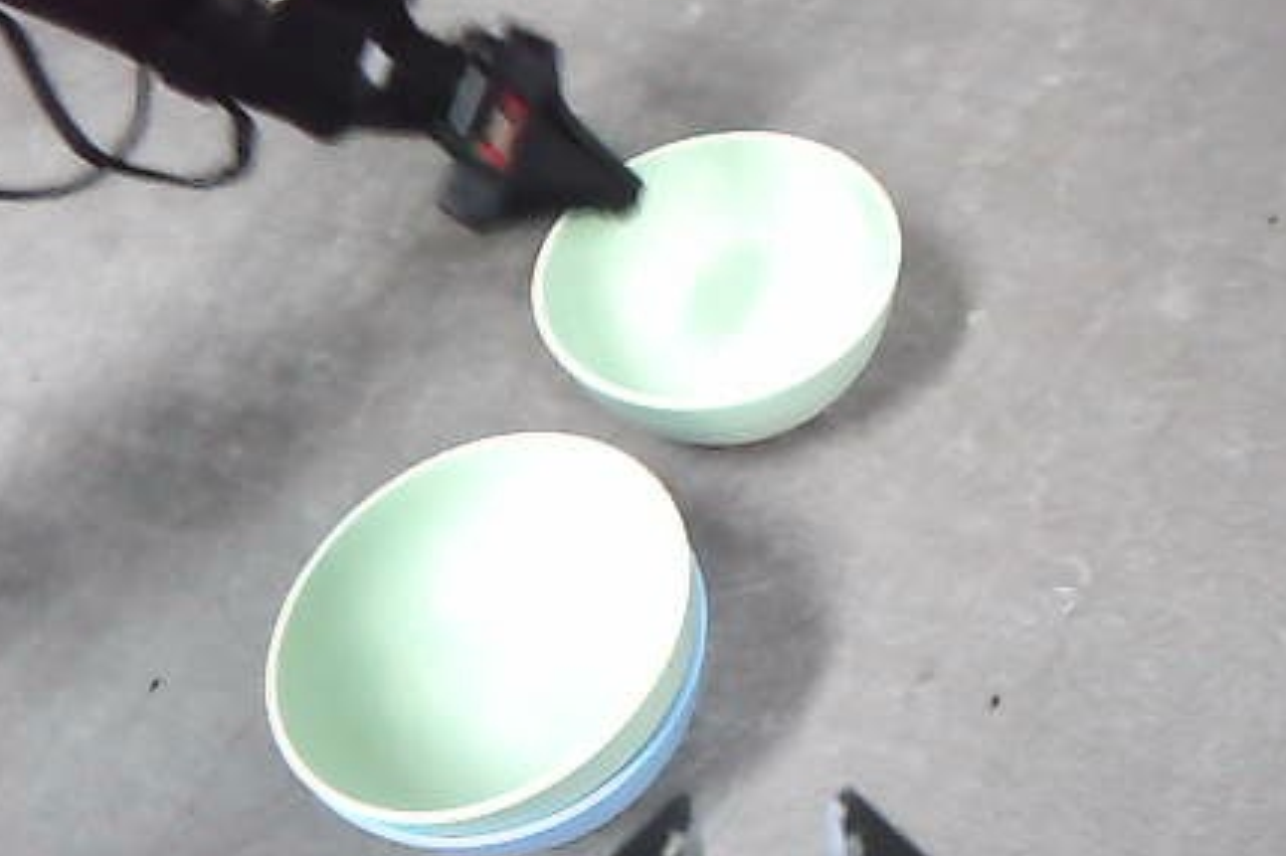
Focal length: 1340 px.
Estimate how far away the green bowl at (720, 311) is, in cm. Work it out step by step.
Actual size ≈ 13.4 cm
Edges: (592, 395), (866, 174)
Size in the image = √((866 - 592)² + (395 - 174)²) = 352 px
Depth = focal length × actual size / size in the image = 1340 × 13.4 / 352 = 51.0 cm
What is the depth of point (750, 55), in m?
0.63
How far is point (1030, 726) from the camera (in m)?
0.43
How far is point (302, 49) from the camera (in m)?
0.43
